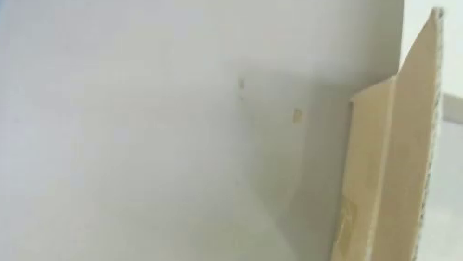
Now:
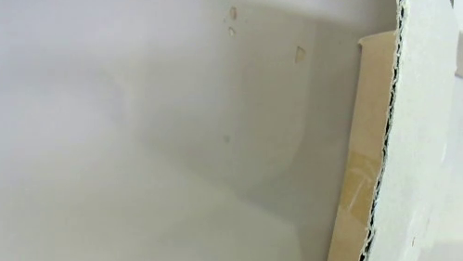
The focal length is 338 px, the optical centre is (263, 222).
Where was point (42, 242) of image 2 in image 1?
[95, 251]
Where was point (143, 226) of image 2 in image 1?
[171, 246]
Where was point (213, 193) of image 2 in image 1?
[226, 225]
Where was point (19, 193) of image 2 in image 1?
[81, 212]
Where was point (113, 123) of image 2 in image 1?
[152, 167]
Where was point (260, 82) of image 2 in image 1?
[263, 138]
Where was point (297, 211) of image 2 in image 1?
[296, 244]
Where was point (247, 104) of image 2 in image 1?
[253, 156]
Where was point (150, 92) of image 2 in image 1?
[179, 145]
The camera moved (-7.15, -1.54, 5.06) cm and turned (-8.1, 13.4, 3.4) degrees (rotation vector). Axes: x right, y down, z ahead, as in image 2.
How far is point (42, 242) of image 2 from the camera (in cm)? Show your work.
Same point in image 1: (95, 251)
Lens distortion: too large to triangulate
Depth by eye ≈ 22.1 cm
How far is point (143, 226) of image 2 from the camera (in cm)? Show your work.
Same point in image 1: (171, 246)
Lens distortion: too large to triangulate
Depth by eye ≈ 24.1 cm
